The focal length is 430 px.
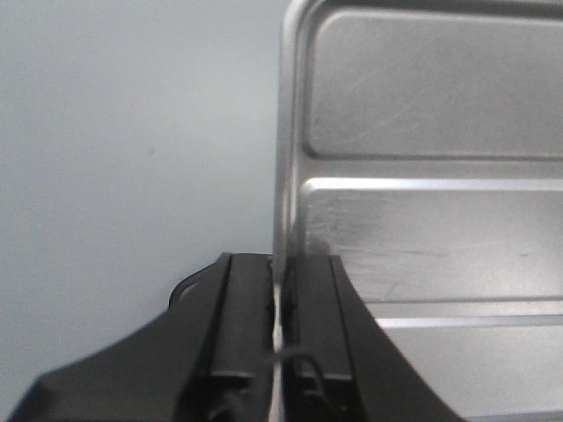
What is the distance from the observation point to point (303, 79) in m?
0.12

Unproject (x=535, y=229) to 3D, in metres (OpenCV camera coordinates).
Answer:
(0.081, 0.012, 0.136)

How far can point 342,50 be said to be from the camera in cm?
11.7

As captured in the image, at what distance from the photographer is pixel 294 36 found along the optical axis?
11.3 centimetres

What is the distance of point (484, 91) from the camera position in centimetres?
12.4

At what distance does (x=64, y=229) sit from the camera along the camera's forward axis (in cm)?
94.3

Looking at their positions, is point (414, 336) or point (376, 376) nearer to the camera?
point (376, 376)

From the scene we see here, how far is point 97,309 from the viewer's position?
95.9 centimetres

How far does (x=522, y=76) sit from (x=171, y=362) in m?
0.12

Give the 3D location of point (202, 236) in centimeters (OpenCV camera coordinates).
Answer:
(-15.5, 10.2, 97.8)

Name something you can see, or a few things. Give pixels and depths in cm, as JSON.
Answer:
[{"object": "plain grey desk", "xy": [133, 132], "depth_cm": 94.6}]

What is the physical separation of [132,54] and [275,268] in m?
0.93

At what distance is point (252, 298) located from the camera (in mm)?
96

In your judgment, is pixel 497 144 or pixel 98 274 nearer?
pixel 497 144

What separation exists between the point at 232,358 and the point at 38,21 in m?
1.03

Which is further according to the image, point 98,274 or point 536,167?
point 98,274

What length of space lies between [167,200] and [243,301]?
2.942 feet

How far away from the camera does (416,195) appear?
0.13 meters
